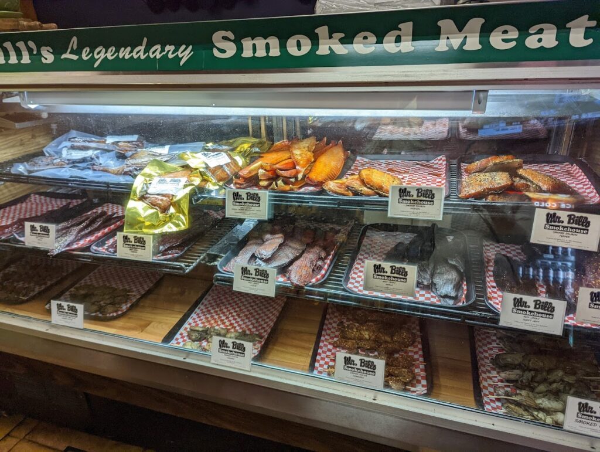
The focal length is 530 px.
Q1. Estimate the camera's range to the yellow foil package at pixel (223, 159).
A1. 114.4 cm.

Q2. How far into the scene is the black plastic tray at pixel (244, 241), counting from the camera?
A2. 118.9 cm.

